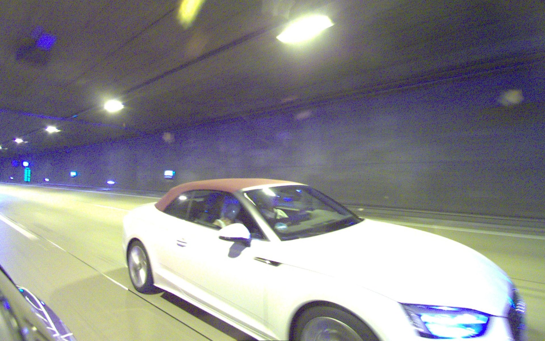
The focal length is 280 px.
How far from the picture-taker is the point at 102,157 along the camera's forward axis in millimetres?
27133

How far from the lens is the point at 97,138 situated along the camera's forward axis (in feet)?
84.4

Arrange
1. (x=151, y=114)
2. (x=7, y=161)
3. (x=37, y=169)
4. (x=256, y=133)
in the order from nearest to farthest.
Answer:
1. (x=256, y=133)
2. (x=151, y=114)
3. (x=37, y=169)
4. (x=7, y=161)

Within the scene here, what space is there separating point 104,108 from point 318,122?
37.2 ft

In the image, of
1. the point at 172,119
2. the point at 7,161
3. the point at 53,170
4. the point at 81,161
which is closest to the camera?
the point at 172,119

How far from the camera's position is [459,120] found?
28.4 ft

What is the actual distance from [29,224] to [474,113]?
13710mm

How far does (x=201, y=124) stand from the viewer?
56.0 feet

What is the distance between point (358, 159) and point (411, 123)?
2150mm

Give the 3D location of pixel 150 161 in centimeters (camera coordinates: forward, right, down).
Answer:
(2119, -884, -59)

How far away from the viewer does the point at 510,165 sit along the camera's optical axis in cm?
780

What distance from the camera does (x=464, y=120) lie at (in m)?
8.54

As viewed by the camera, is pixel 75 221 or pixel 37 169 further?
pixel 37 169

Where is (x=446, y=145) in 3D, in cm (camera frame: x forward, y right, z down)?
(886, 556, -73)

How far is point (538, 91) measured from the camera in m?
7.45

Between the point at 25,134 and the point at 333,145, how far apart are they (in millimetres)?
26914

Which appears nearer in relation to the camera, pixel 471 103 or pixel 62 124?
pixel 471 103

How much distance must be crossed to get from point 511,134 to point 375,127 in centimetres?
379

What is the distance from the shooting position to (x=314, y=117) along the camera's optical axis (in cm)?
1203

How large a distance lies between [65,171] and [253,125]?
3065 centimetres

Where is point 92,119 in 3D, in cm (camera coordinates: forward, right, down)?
(1772, -1098, -304)

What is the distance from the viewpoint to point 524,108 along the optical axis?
300 inches

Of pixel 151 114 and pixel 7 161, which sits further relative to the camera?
pixel 7 161
